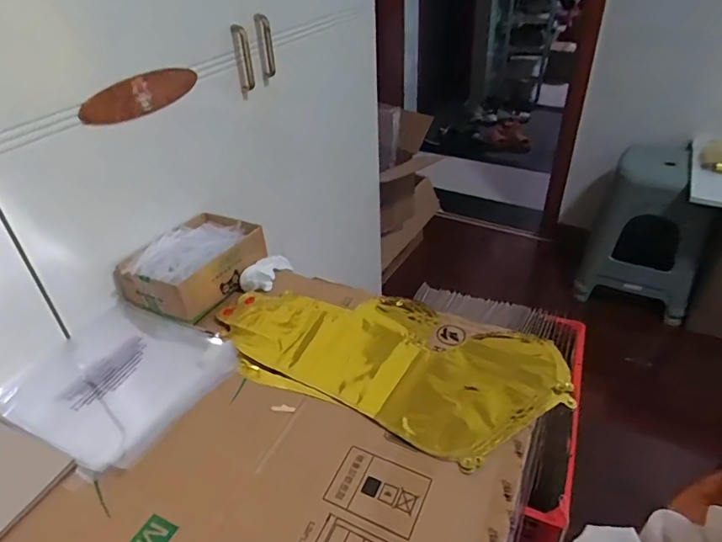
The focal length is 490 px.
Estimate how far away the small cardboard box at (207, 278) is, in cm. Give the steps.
Opposite edges: (131, 303), (262, 227)
Actual size ≈ 22.7 cm
Size in pixels = √((262 − 131)² + (303 − 227)²) = 151 px
Distance = focal length × actual size / size in pixels = 490 × 22.7 / 151 = 73.7 cm
